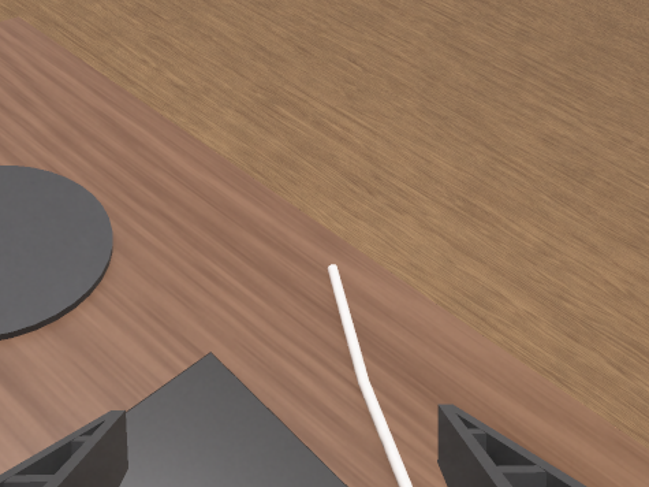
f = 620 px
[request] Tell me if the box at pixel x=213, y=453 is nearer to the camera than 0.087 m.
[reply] no
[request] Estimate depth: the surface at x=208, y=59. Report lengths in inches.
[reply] Roughly 61.7 in.
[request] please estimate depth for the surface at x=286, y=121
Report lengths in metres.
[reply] I'd estimate 1.448 m.
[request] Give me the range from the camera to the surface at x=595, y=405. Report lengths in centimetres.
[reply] Close to 105.7 cm.
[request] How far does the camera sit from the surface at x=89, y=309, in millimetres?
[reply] The surface at x=89, y=309 sits about 262 mm away.
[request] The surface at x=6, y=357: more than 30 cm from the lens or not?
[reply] no
